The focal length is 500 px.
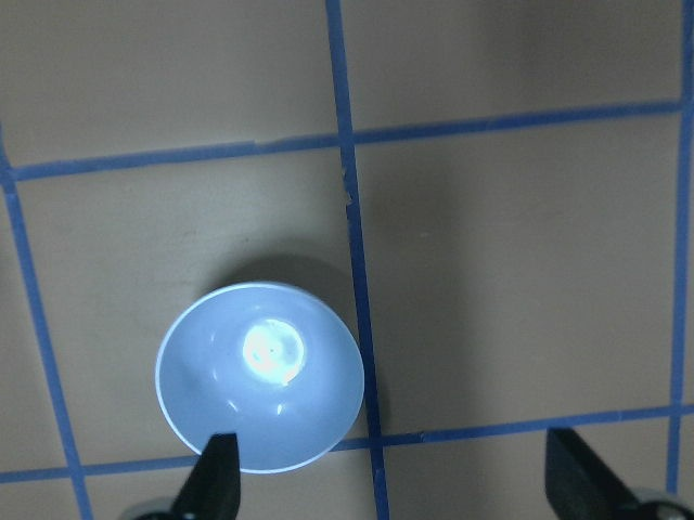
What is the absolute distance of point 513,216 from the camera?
364 millimetres

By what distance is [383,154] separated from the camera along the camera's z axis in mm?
353

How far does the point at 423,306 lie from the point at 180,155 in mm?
206

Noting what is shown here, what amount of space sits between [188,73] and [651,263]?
359 mm

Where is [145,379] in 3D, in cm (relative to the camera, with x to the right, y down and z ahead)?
(-15.8, 9.1, 39.0)

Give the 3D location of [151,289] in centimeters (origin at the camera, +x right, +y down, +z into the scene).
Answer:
(-14.7, 2.1, 37.3)

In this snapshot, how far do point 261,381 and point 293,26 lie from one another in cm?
25.5

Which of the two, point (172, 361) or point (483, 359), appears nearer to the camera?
point (172, 361)

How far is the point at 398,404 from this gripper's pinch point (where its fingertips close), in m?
0.244

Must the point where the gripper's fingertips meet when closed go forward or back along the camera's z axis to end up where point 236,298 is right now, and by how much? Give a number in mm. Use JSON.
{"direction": "forward", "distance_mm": 192}

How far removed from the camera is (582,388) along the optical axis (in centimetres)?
39.5

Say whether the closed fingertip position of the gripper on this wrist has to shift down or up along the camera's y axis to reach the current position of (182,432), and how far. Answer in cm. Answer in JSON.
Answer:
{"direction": "down", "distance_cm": 5.7}

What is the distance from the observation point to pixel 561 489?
0.134m

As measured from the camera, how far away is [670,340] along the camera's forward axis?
1.272 ft

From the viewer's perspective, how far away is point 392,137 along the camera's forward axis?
1.150 feet

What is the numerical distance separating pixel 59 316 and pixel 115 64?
7.40 inches

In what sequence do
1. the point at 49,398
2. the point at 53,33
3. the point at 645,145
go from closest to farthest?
the point at 53,33
the point at 645,145
the point at 49,398

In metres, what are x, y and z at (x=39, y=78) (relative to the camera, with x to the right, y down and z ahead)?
(-0.209, -0.124, 0.338)

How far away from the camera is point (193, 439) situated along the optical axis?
0.341 metres

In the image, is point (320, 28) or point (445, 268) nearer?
point (320, 28)

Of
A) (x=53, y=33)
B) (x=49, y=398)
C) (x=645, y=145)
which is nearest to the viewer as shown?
(x=53, y=33)

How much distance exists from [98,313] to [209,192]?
127mm

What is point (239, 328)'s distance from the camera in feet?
1.220

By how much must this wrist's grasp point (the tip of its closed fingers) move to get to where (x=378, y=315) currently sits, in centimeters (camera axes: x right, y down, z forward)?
(1.0, -1.7, 22.0)

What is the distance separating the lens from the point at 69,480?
40.7 cm

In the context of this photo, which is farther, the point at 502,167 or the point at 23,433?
the point at 23,433

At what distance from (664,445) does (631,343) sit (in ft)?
0.319
